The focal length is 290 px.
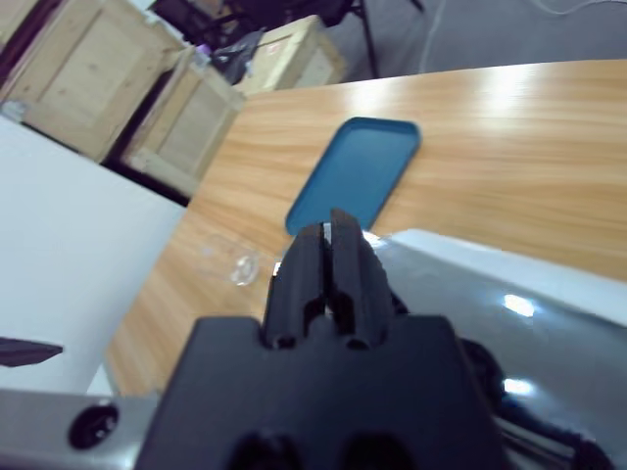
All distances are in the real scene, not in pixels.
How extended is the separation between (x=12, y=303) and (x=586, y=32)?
2115 millimetres

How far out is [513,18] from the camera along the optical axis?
133.4 centimetres

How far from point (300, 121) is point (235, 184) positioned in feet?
0.671

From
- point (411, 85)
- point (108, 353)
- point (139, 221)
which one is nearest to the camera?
point (411, 85)

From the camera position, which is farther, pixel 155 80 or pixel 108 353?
pixel 155 80

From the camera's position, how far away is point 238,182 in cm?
67.0

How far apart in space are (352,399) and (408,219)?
360mm

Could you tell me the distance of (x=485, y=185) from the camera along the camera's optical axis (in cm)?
34.4

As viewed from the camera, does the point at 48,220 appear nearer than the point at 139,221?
Yes

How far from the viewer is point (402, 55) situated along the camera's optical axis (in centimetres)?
168.4

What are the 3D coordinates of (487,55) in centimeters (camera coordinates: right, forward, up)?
(77.6, 134.6, 90.7)

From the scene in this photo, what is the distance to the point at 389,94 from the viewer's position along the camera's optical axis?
49.3cm

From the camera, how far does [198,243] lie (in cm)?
67.6

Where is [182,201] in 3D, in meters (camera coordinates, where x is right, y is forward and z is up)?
(-0.501, 1.048, 0.171)

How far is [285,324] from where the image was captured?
0.070m

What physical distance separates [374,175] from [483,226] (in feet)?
0.580

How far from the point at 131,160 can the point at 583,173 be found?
3.476 ft

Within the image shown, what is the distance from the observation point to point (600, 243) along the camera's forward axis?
263 millimetres

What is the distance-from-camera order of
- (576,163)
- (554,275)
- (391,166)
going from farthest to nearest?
(391,166), (576,163), (554,275)

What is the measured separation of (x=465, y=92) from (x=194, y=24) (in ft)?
7.587

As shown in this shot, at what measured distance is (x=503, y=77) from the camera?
1.252ft

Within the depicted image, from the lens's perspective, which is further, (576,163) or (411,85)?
(411,85)

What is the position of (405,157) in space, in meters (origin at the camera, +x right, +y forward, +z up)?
(0.122, 0.425, 0.134)
